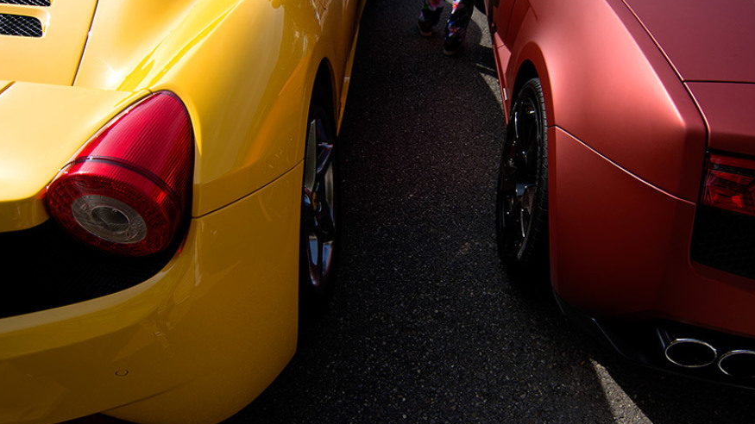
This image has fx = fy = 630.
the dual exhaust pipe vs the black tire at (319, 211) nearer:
the dual exhaust pipe
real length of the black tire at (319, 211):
2.0 ft
